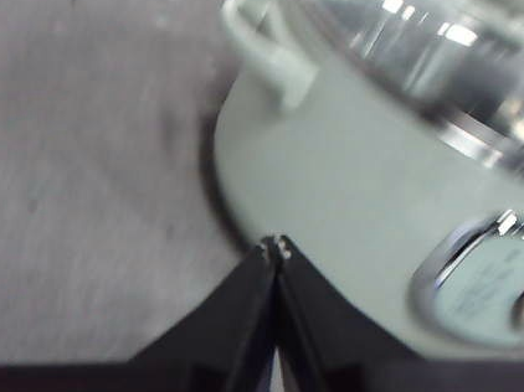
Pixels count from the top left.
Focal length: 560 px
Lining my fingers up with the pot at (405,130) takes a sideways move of 5.6 cm right.
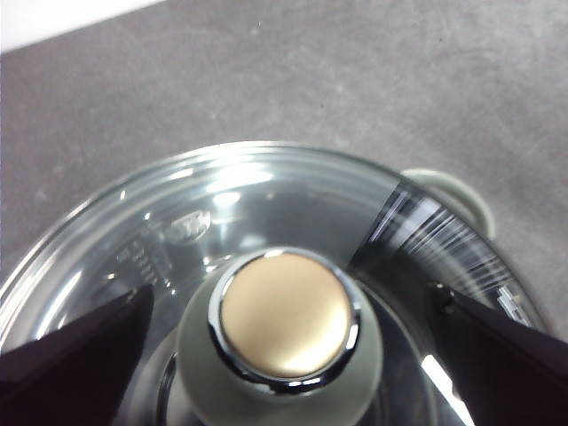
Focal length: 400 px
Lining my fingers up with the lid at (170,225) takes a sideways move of 6.5 cm left.
